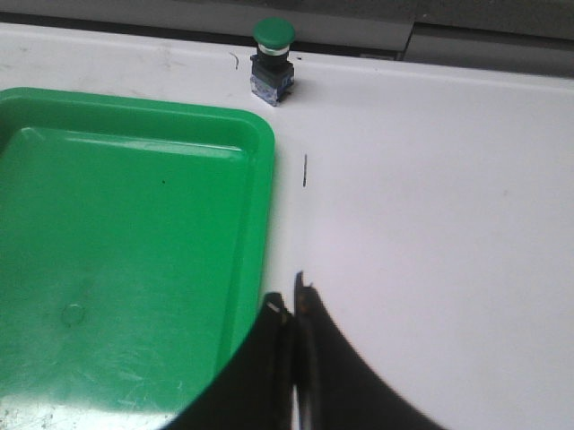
Checking the green button @ (273, 33) against the green tray @ (134, 201), the one nearer my gripper is the green tray.
